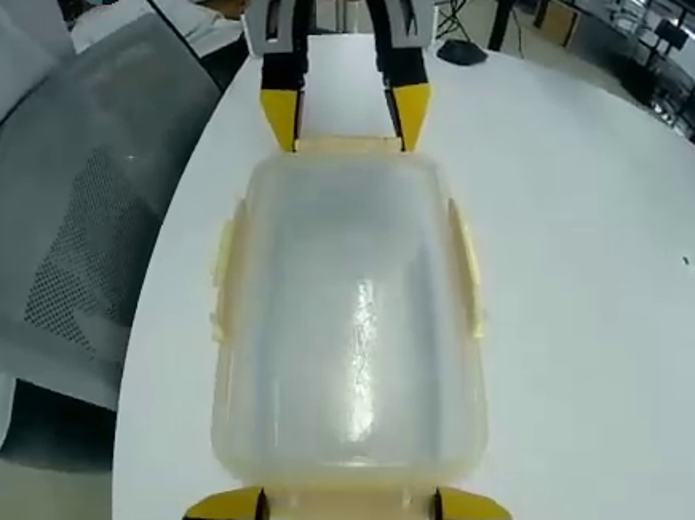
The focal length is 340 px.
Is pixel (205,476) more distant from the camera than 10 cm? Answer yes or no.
Yes.
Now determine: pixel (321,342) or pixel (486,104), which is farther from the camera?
Pixel (486,104) is the more distant one.
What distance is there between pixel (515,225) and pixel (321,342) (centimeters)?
Around 19.4 cm, point to point.
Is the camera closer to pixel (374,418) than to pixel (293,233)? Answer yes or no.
Yes.
